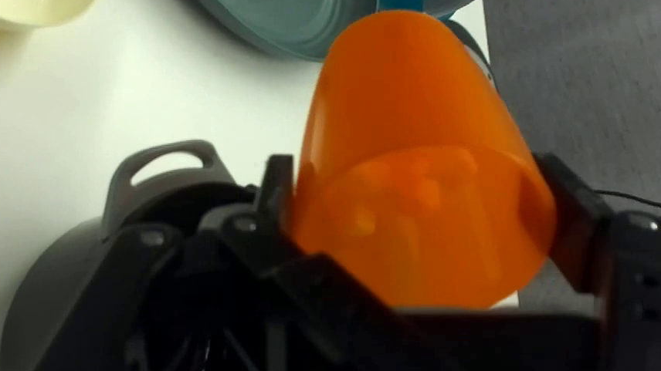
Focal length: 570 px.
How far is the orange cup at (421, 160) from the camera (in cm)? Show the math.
Actual size ~ 6.3 cm
Edges: (301, 151), (538, 169)
Size in pixels = sqrt((538 - 301)**2 + (169 - 151)**2) = 238 px
Depth = focal length * actual size / size in pixels = 570 * 6.3 / 238 = 15.1 cm
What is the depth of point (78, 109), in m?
0.288
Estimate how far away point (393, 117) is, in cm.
15.0
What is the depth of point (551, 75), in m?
1.159
